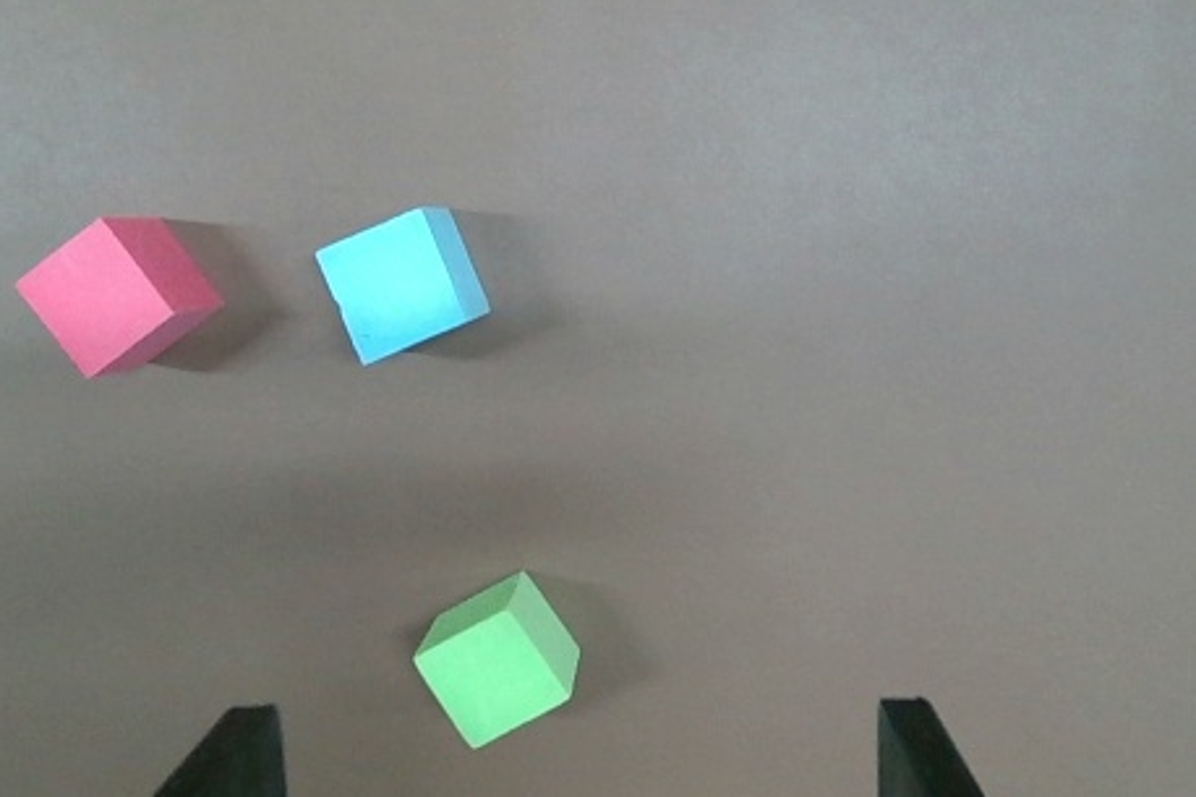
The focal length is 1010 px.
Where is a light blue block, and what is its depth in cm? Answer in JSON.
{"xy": [400, 280], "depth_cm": 49.4}
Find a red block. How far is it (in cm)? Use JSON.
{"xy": [116, 293], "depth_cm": 49.9}
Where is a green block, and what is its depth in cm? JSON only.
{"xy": [500, 659], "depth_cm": 51.6}
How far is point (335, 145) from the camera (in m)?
0.547
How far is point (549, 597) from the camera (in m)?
0.575
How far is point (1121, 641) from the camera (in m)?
0.565
